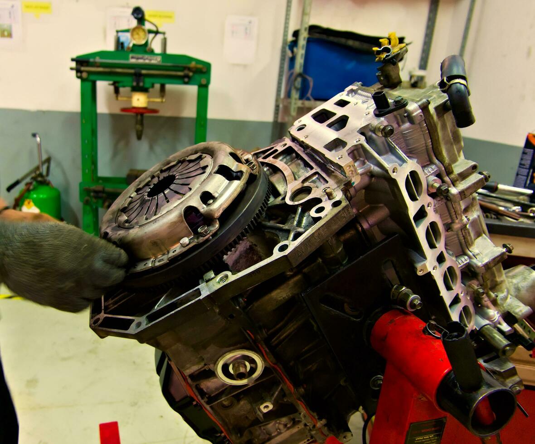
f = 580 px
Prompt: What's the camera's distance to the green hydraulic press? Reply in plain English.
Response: The green hydraulic press sits about 303 centimeters away.

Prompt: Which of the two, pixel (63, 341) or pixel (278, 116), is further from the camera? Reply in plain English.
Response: It would be pixel (278, 116).

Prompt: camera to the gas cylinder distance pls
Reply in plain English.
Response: Maybe 339 centimeters.

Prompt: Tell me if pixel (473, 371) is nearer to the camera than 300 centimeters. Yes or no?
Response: Yes

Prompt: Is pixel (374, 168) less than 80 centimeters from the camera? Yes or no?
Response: No

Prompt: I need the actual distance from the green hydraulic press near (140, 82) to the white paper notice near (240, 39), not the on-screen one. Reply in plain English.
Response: I get 78 centimeters.

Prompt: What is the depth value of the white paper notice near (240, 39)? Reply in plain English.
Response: Around 350 centimeters.

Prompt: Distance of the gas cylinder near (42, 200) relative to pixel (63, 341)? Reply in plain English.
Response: Approximately 101 centimeters.

